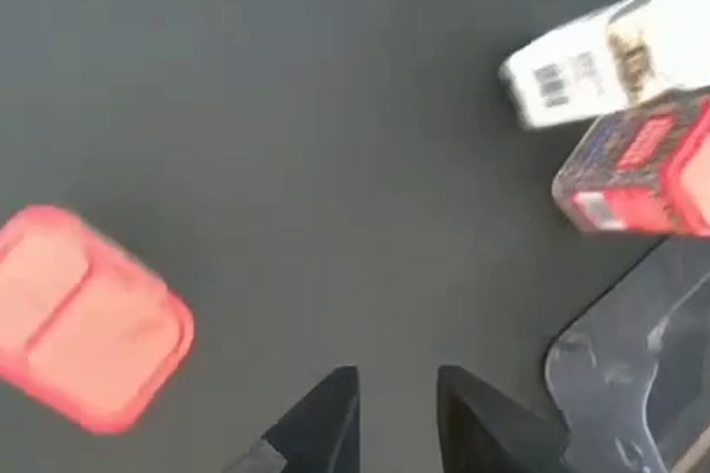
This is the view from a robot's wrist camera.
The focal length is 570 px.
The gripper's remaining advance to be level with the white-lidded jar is 157mm.
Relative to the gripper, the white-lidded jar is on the right.
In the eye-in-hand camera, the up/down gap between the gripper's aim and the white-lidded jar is 74mm up.
